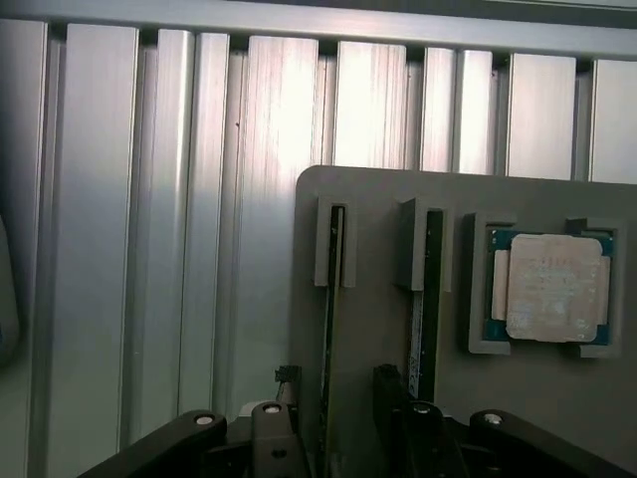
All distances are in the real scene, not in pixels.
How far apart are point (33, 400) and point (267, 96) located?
0.170 meters

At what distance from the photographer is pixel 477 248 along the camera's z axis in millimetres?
159

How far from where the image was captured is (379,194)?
0.170 metres

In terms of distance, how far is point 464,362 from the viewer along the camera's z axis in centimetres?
16.9

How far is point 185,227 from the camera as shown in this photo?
176 millimetres

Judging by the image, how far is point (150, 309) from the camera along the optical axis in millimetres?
173

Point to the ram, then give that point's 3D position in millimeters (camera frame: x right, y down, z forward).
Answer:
(333, 263), at (6, 7, 145)

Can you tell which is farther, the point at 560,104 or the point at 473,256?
the point at 560,104

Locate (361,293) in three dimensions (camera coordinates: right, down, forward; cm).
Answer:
(1.9, 2.1, 16.8)

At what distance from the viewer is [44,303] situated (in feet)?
0.561

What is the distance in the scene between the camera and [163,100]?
17.5 cm

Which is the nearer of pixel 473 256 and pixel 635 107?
pixel 473 256

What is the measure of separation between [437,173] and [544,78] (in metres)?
0.071

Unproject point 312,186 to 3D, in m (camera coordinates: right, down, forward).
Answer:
(-0.002, -0.025, 0.170)

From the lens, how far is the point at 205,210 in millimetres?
175

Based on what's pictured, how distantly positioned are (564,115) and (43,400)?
0.882 feet

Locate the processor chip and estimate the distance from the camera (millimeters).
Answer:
(549, 287), 157 millimeters

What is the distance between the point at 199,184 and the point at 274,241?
42 millimetres

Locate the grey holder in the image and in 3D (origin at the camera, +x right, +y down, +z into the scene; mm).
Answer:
(378, 199), at (26, -19, 170)
